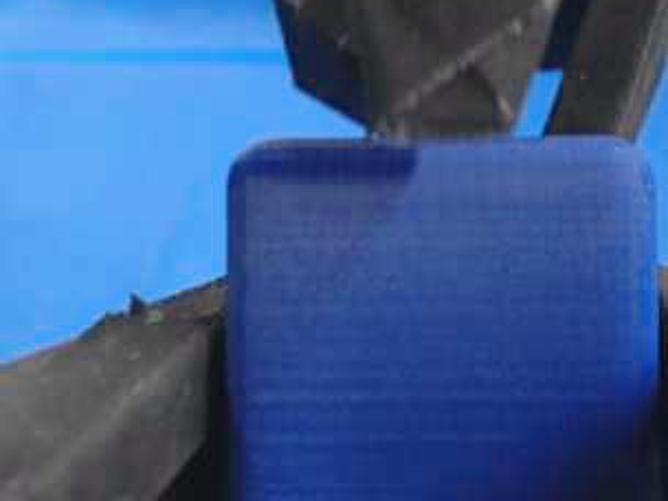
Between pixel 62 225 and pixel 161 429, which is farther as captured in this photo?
pixel 62 225

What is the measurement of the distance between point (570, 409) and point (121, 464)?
45 millimetres

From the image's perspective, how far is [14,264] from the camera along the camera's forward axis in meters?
0.534

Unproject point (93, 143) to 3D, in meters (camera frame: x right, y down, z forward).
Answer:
(-0.098, -0.043, 0.577)

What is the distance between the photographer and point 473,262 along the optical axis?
0.446ft

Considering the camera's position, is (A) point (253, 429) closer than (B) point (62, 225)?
Yes

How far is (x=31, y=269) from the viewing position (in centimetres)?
53.2

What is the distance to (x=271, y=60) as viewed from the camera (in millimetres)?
606

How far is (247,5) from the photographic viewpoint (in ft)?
2.067

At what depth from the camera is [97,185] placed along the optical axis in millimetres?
561

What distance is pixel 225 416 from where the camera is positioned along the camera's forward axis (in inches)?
5.67

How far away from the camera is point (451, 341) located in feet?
0.448

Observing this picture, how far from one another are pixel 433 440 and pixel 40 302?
40.0cm

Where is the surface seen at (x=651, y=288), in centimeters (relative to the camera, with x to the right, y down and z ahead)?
(3.2, 0.4, 13.9)

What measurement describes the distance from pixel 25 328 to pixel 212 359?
384mm

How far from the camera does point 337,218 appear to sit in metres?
0.138

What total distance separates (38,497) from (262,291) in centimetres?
4.5

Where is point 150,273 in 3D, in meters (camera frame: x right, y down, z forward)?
(-0.068, 0.009, 0.528)

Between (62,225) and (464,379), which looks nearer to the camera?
(464,379)
